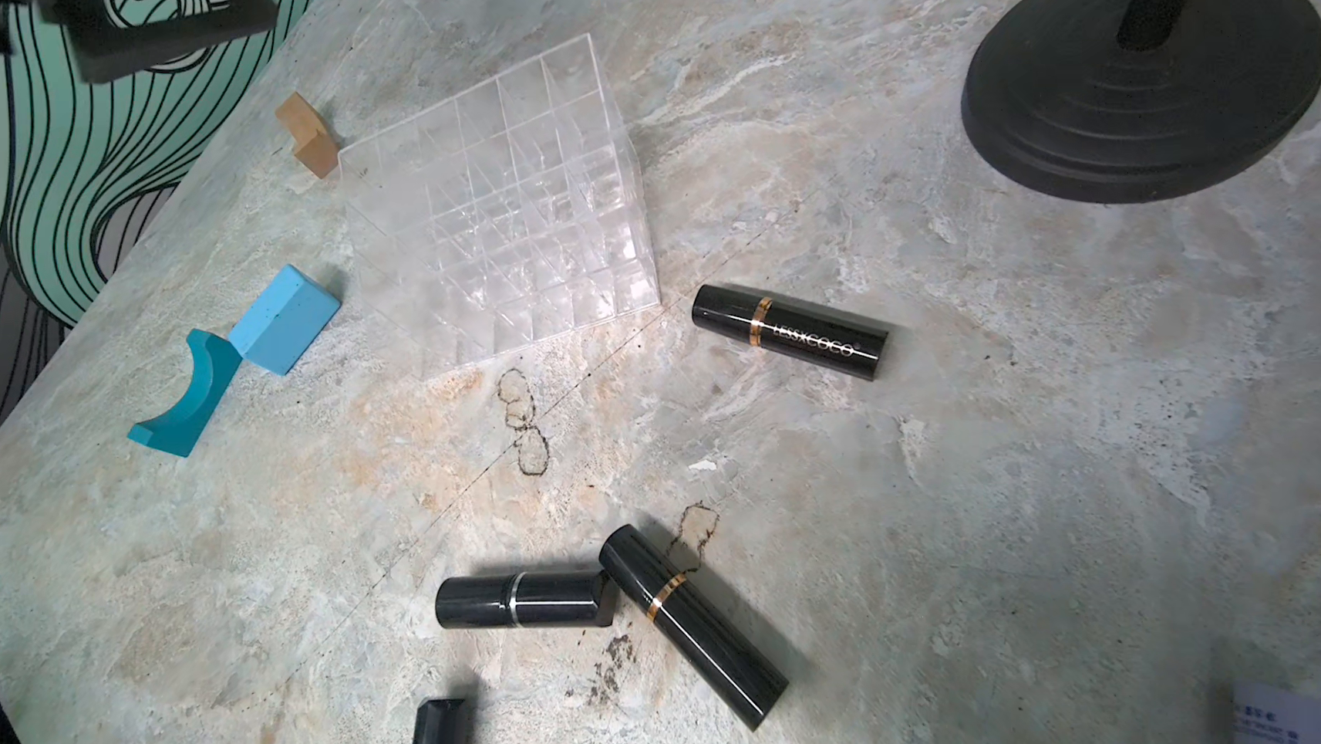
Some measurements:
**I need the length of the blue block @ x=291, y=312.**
About 5.7 cm

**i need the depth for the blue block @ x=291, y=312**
About 29.4 cm

